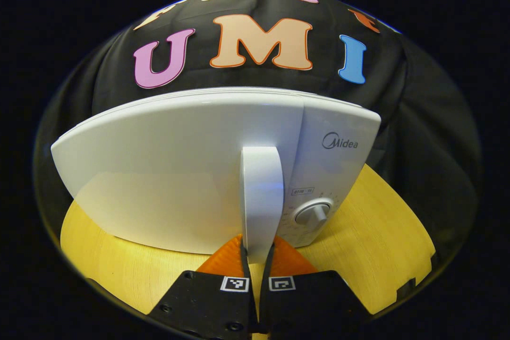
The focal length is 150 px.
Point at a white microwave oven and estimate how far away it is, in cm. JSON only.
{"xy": [178, 174], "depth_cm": 9.4}
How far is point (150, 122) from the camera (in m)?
0.07
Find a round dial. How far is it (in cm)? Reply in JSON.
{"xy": [313, 214], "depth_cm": 12.9}
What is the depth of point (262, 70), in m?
0.39
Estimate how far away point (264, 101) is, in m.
0.07
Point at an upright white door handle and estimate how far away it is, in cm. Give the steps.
Pixel: (261, 198)
Opposite edges: (242, 205), (283, 203)
Apparent size = sqrt((283 - 242)^2 + (205 - 203)^2) = 41 px
Actual size: about 2.1 cm
Distance = focal length * actual size / apparent size = 150 * 2.1 / 41 = 7.7 cm
